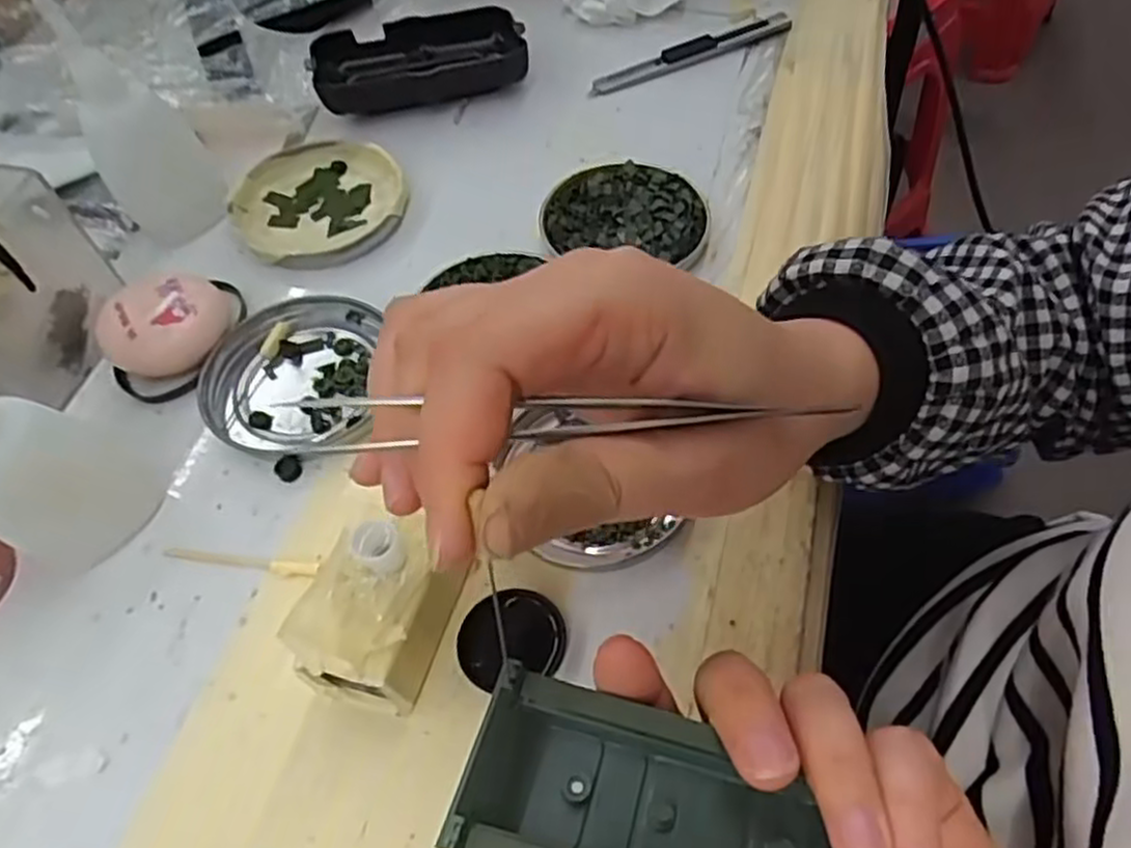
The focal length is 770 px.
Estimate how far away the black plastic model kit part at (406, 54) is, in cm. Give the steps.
Edges: (313, 80), (527, 44)
Actual span parallel to the image plane ≈ 11.8 cm
Span in pixels = sqrt((527 - 313)^2 + (80 - 44)^2) = 217 px
Depth = focal length * actual span / span in pixels = 770 * 11.8 / 217 = 41.9 cm
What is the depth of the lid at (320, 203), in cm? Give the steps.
Edges: (229, 203), (408, 203)
Actual span parallel to the image plane ≈ 8.7 cm
Span in pixels = 408 - 229 = 179 px
Depth = focal length * actual span / span in pixels = 770 * 8.7 / 179 = 37.4 cm
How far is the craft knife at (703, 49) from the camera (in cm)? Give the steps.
Edges: (591, 87), (790, 18)
Actual span parallel to the image plane ≈ 12.2 cm
Span in pixels = sqrt((790 - 591)^2 + (87 - 18)^2) = 211 px
Depth = focal length * actual span / span in pixels = 770 * 12.2 / 211 = 44.5 cm
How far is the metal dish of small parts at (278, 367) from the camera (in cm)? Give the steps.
Edges: (198, 377), (368, 377)
Actual span parallel to the image plane ≈ 7.1 cm
Span in pixels = 368 - 198 = 170 px
Depth = focal length * actual span / span in pixels = 770 * 7.1 / 170 = 32.2 cm
